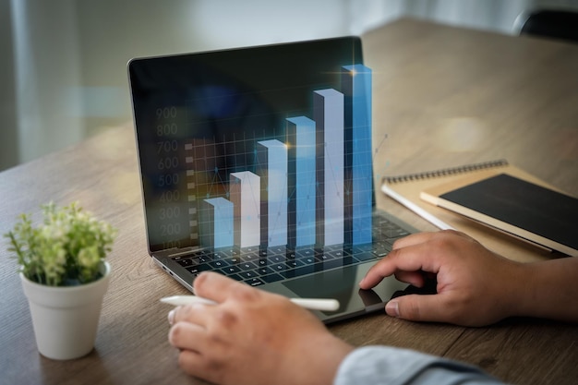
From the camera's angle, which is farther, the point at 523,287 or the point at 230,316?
the point at 523,287

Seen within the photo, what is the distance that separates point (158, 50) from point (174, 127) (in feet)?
6.95

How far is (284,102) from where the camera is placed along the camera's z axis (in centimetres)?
107

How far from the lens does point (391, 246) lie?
1089 millimetres

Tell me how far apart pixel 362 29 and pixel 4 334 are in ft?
10.2

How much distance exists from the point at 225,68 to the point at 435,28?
4.35 ft

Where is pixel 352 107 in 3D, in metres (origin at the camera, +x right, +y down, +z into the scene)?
(0.09, -0.12, 1.11)

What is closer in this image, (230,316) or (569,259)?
(230,316)

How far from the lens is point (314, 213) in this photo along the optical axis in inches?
42.7

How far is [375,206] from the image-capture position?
1.19 metres

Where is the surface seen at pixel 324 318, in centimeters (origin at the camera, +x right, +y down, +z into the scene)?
(4, 15, 90)

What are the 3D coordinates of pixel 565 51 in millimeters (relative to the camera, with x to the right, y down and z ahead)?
(765, -391, 2102)

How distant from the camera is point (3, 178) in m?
1.25

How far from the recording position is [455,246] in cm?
94

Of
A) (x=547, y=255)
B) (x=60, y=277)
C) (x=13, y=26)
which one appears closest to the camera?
(x=60, y=277)

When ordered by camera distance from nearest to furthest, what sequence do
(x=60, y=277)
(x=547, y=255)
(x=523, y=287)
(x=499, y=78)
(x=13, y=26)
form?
(x=60, y=277) < (x=523, y=287) < (x=547, y=255) < (x=499, y=78) < (x=13, y=26)

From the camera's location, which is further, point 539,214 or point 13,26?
point 13,26

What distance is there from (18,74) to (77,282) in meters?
2.05

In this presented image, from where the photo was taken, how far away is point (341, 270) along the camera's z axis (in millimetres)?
1011

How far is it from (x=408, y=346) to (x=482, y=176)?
551mm

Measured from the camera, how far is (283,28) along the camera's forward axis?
11.5 ft

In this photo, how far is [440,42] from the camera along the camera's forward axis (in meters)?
2.08

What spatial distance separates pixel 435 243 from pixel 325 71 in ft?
1.02
